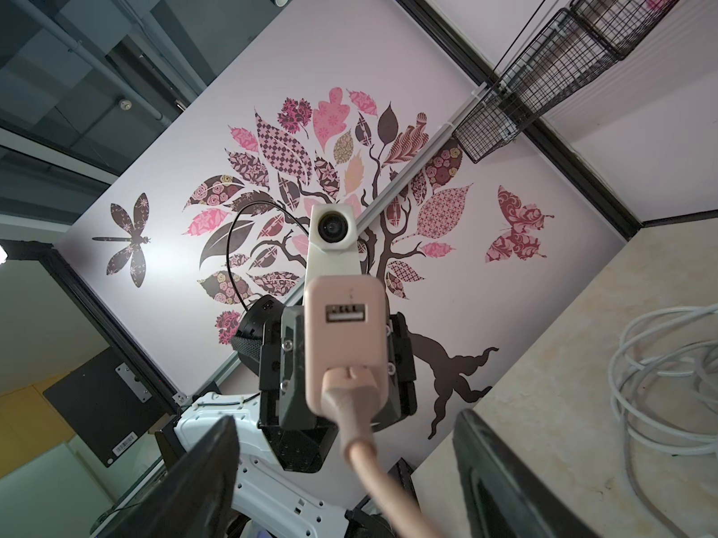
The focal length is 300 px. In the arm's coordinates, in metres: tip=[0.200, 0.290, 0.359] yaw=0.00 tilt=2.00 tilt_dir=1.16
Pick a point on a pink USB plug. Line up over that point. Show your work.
Pink USB plug: at (350, 385)
Where the gripper would land: (342, 427)
Gap right in the picture: about 0.011 m
Gap up in the picture: about -0.009 m (measured parallel to the ground, though from here the point appears above the landing spot)
Picture right, in the arm's axes = (cos(yaw), sin(yaw)) = (cos(0.00), sin(0.00)) = (1.000, 0.000)
Picture up, in the arm's axes = (-sin(yaw), cos(yaw)) = (0.000, 1.000)
Move = gap right * picture right + gap up * picture up = 0.011 * (1.000, 0.000) + (-0.009) * (0.000, 1.000) = (0.011, -0.009) m
Goal = tip + move = (0.200, 0.290) + (0.011, -0.009) = (0.211, 0.281) m
Length of the move = sqrt(0.011^2 + (-0.009)^2) = 0.014 m
Lined up to begin with (within 0.02 m)? 0.014 < 0.02, so yes
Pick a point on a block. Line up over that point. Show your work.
Block: at (345, 335)
Where the gripper would land: (342, 427)
Gap right in the picture: about 0.019 m
Gap up in the picture: about -0.005 m (measured parallel to the ground, though from here the point appears above the landing spot)
Picture right, in the arm's axes = (cos(yaw), sin(yaw)) = (cos(0.00), sin(0.00)) = (1.000, 0.000)
Picture up, in the arm's axes = (-sin(yaw), cos(yaw)) = (0.000, 1.000)
Move = gap right * picture right + gap up * picture up = 0.019 * (1.000, 0.000) + (-0.005) * (0.000, 1.000) = (0.019, -0.005) m
Goal = tip + move = (0.200, 0.290) + (0.019, -0.005) = (0.219, 0.285) m
Length of the move = sqrt(0.019^2 + (-0.005)^2) = 0.01965 m
Lined up to begin with (within 0.02 m)? 0.01965 < 0.02, so yes
